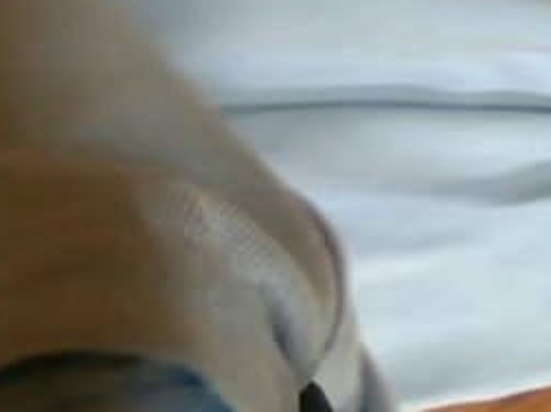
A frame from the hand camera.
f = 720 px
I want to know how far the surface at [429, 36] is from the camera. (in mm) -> 216 mm
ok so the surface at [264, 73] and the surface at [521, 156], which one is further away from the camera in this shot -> the surface at [521, 156]
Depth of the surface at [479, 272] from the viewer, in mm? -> 266 mm
